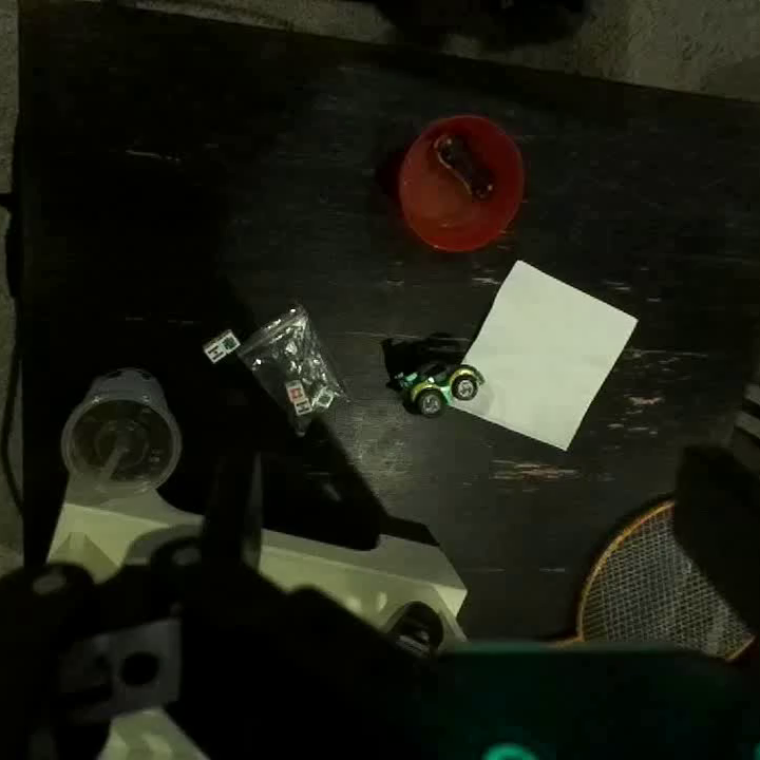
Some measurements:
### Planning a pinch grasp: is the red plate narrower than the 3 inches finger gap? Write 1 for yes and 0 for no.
0

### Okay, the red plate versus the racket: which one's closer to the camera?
The red plate is nearer the lens.

